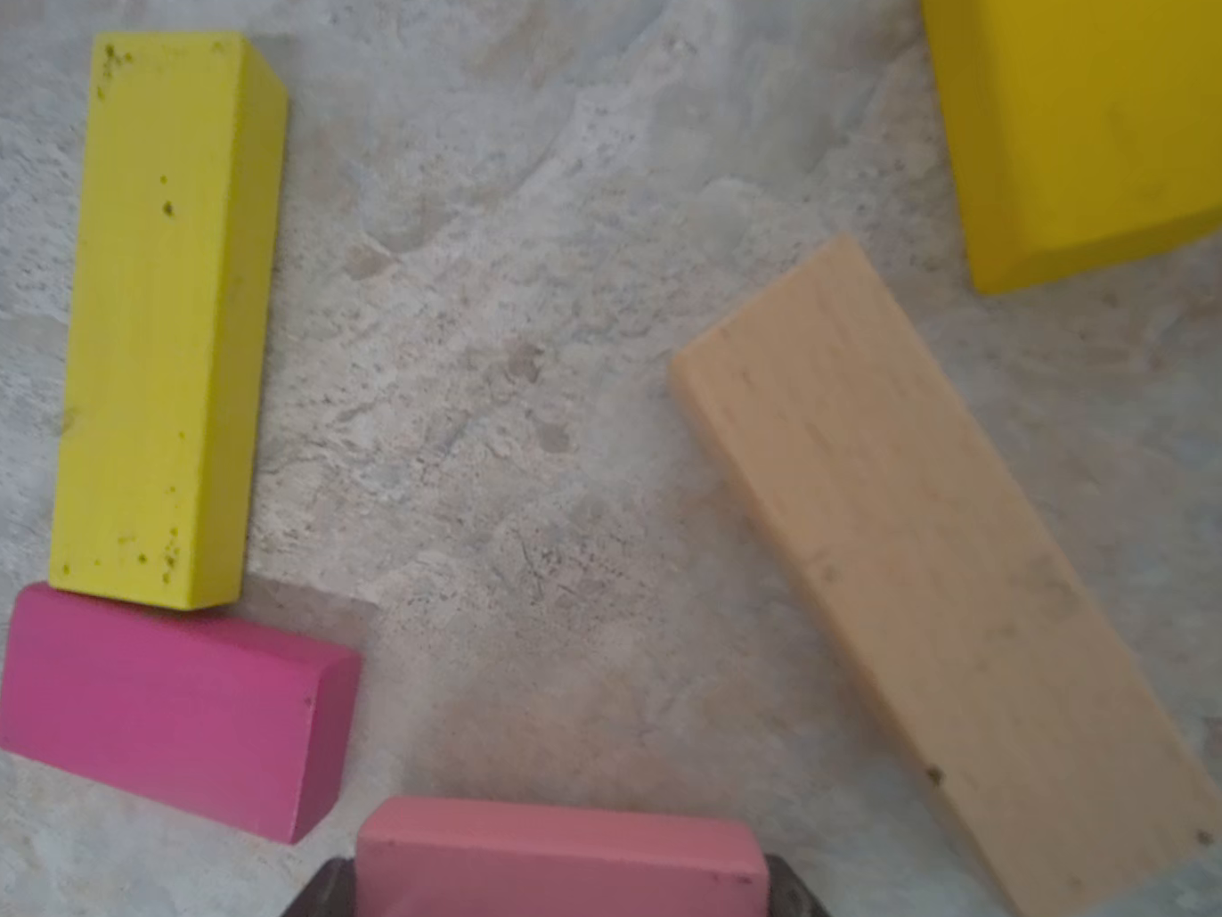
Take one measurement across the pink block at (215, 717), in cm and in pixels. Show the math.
Real size ≈ 6.3 cm
Endpoints: (4, 660), (345, 753)
Size in pixels = √((345 - 4)² + (753 - 660)²) = 353 px
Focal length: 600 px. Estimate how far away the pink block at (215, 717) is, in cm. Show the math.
Distance from the camera = focal length × real size / size in pixels = 600 × 6.3 / 353 = 10.7 cm
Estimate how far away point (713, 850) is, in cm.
8.8
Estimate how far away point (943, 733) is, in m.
0.084
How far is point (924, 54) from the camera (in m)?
0.095
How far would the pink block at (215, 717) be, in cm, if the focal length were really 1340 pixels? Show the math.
Distance from the camera = focal length × real size / size in pixels = 1340 × 6.3 / 353 = 23.9 cm
